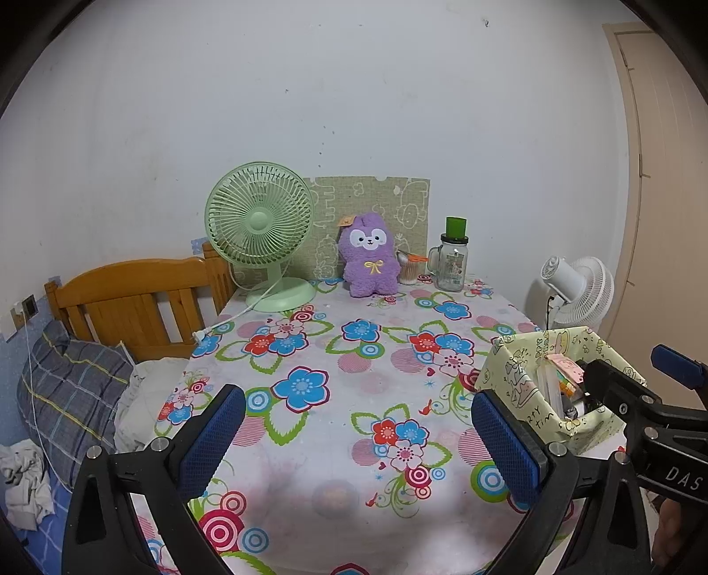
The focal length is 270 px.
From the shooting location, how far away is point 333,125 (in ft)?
1.938

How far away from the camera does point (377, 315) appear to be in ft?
1.875

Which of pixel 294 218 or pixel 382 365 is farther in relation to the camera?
pixel 294 218

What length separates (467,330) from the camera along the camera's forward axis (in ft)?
1.669

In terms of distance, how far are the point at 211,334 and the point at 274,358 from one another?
7.07 inches

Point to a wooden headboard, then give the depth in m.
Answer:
(128,297), 0.662 m

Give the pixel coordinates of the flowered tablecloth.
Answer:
(354, 390)

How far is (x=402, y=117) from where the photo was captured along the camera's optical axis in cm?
59.5

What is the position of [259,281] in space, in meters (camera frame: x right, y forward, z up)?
(-0.284, 0.753, 0.079)

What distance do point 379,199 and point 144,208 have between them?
710mm

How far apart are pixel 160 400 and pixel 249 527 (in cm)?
38.6

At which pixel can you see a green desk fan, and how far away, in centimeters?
(258,226), 46.4 centimeters

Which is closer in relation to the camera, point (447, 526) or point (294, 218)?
point (447, 526)

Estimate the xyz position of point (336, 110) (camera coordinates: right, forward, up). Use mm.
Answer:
(-55, 571, 518)

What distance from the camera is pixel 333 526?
0.651ft

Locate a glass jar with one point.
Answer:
(452, 261)

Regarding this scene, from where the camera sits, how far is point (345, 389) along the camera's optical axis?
1.235 feet

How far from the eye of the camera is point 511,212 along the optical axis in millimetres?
746

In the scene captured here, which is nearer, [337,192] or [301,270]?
[337,192]

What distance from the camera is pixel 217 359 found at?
432 millimetres

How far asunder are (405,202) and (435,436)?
2.009ft

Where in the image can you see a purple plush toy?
[368,254]
